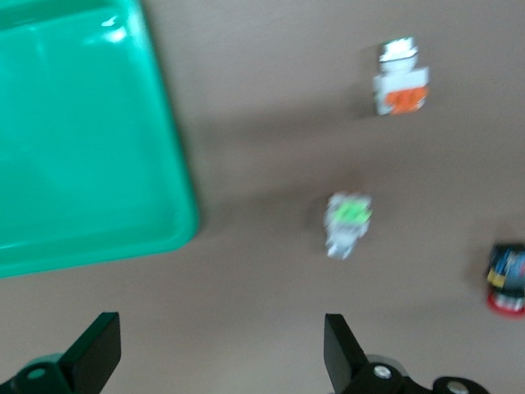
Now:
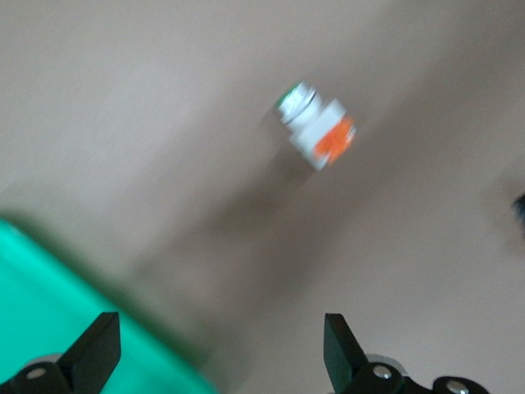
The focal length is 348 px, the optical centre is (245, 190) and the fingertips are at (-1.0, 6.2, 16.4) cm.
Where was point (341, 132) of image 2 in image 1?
[414, 96]
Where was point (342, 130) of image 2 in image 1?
[417, 95]
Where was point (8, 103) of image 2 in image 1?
out of view
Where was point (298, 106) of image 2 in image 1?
[398, 53]
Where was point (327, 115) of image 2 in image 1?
[413, 75]
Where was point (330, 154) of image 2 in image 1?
[395, 107]
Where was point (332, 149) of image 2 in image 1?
[399, 104]
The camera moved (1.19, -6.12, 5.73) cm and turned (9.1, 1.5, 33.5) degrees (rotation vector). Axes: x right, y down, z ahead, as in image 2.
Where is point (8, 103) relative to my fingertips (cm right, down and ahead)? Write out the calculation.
In image 1: out of view, so can't triangulate
Estimated depth ≈ 25.5 cm
Right of the camera ≈ -17.6 cm
Down from the camera ≈ -6.4 cm
Offset = (right, down, depth) - fingertips = (-17.6, -6.4, 25.5) - (-1.0, 6.2, 16.4) = (-16.6, -12.6, 9.1) cm
Between the fingers? no
